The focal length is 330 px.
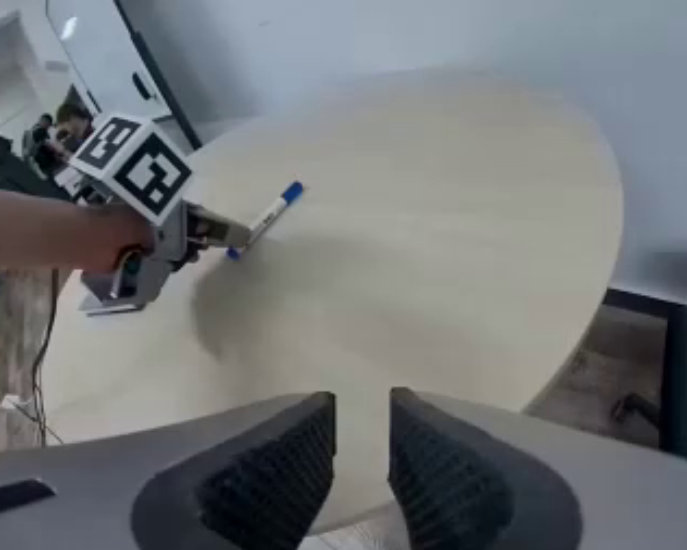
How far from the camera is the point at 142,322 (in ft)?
1.35

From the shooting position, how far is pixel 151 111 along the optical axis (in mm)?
1226

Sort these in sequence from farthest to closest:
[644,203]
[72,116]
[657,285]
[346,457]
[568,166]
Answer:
[72,116], [657,285], [644,203], [568,166], [346,457]

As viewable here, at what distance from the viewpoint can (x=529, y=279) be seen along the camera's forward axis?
249mm

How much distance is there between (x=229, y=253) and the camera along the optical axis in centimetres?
42.3

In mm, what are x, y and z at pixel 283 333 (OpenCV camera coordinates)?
(-57, 57, 313)

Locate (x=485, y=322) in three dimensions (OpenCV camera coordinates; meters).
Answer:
(0.109, 0.039, 0.242)

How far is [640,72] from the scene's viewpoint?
1.466 ft

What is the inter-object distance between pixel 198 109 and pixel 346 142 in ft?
5.03

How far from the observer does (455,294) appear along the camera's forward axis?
26.9cm

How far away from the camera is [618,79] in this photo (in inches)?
19.18

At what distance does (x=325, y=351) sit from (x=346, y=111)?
60.8 centimetres

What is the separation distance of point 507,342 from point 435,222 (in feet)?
0.51

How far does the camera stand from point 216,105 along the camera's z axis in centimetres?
150.8

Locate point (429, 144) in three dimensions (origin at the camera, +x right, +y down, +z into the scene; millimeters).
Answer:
(129, -194, 454)

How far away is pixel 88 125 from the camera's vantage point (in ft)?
8.59

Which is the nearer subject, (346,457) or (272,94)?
(346,457)

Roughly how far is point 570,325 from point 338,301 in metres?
0.20

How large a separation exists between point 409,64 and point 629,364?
51.07 inches

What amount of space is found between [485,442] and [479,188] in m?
0.33

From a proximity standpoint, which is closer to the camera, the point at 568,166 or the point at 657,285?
the point at 568,166

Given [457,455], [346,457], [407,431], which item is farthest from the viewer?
[346,457]
